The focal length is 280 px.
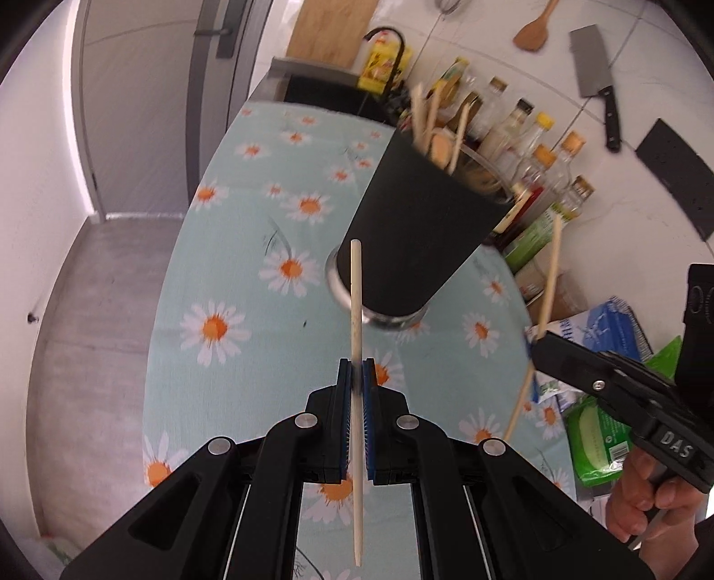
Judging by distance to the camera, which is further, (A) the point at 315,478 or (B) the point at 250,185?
(B) the point at 250,185

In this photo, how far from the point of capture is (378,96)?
2.726 feet

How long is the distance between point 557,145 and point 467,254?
0.39 metres

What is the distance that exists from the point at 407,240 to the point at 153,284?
1.31 metres

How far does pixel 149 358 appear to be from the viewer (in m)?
0.17

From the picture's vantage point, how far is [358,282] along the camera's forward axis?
0.13 metres

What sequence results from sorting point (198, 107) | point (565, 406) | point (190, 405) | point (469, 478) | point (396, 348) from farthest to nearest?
point (198, 107)
point (565, 406)
point (396, 348)
point (190, 405)
point (469, 478)

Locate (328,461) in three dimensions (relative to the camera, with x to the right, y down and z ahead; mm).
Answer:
(-8, 47, 66)

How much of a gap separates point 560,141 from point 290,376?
556mm

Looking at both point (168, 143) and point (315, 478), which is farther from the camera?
point (168, 143)

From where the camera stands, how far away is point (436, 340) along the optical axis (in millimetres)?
283

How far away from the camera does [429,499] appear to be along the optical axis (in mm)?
48

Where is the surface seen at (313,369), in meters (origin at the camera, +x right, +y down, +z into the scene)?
(-0.036, 0.065, 0.223)

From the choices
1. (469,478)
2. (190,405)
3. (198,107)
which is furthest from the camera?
(198,107)

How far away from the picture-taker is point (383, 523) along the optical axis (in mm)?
161

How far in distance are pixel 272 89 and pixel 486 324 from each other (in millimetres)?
764

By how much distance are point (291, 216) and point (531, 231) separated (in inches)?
14.07

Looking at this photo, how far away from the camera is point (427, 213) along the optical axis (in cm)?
17.3

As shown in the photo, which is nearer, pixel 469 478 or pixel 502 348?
pixel 469 478

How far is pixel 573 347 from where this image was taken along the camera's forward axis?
4.07 inches

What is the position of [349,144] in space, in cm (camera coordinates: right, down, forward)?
(-1.4, -28.1, 48.5)

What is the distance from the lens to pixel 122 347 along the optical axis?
0.85 metres

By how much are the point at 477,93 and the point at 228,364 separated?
1.987 ft
